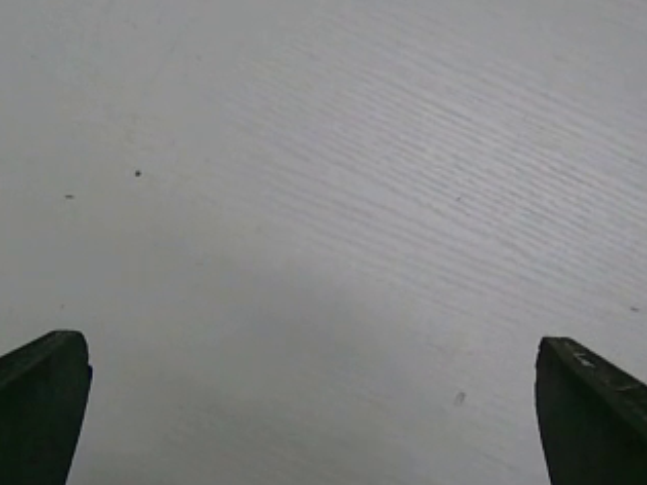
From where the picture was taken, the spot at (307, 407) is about 11.8 inches away.
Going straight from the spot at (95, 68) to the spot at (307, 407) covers 6.0 inches.
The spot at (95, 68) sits 12.3 inches from the camera.
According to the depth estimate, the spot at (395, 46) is 12.4 inches from the camera.
